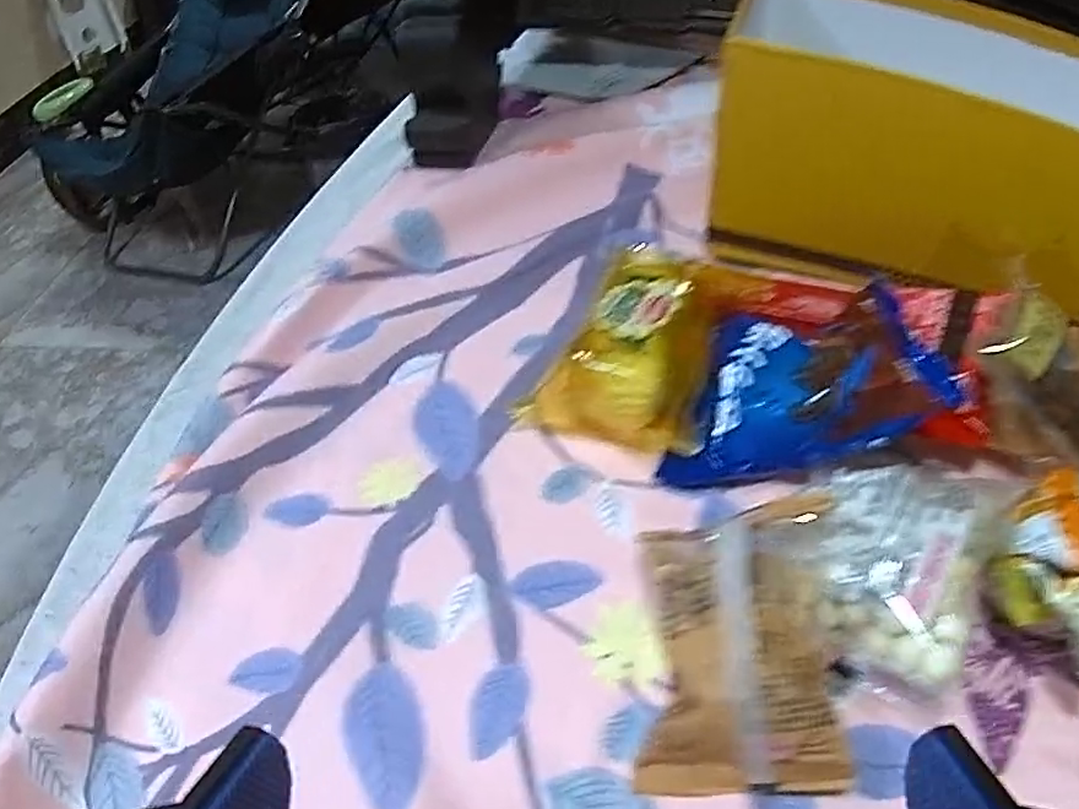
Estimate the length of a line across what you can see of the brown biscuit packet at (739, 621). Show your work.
True span ~ 7.9 cm
Edges: (736, 518), (744, 790)
Apparent span = sqrt((744 - 736)**2 + (790 - 518)**2) = 272 px
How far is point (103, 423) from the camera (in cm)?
131.6
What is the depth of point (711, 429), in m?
0.27
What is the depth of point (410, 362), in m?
0.32
